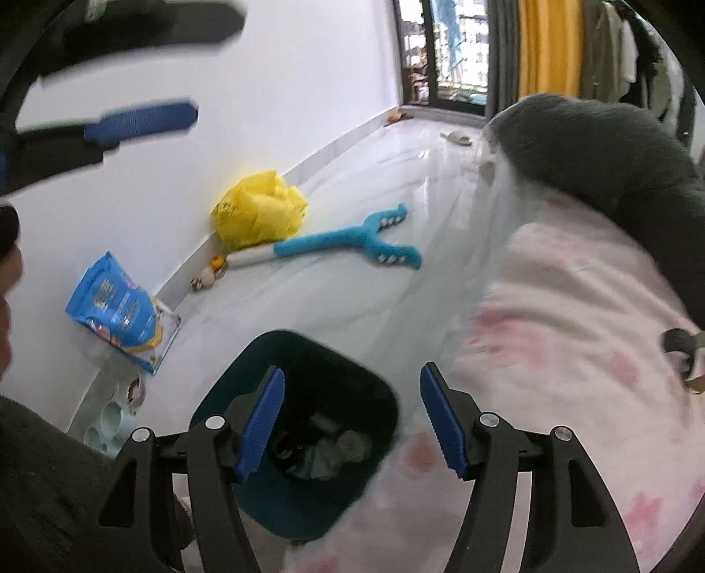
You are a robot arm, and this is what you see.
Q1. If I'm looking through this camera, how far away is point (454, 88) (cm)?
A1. Approximately 182.6 centimeters.

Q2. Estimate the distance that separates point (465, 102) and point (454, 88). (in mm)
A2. Approximately 504 millimeters.

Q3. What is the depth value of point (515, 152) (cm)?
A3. Approximately 23.0 centimeters.

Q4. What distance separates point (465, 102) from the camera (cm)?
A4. Approximately 157.0 centimeters.

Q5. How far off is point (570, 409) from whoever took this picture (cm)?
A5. Approximately 9.3 centimeters.

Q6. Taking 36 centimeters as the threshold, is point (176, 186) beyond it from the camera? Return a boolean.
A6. True

